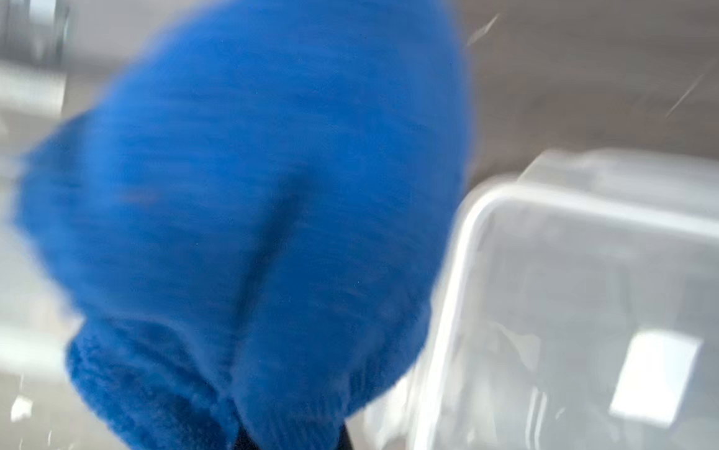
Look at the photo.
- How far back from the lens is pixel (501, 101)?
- ~0.184m
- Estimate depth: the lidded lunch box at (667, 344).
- ~0.210m
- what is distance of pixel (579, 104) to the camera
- ~0.187m
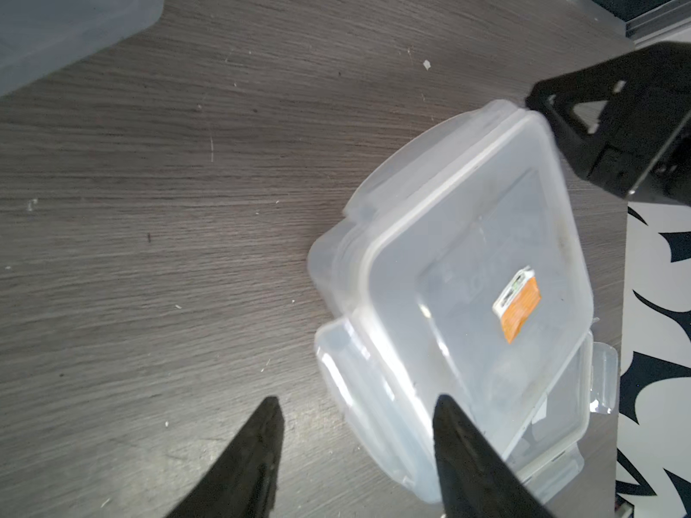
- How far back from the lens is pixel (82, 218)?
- ~0.144m
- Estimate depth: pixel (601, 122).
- ~0.151m
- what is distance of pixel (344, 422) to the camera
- ~0.223m
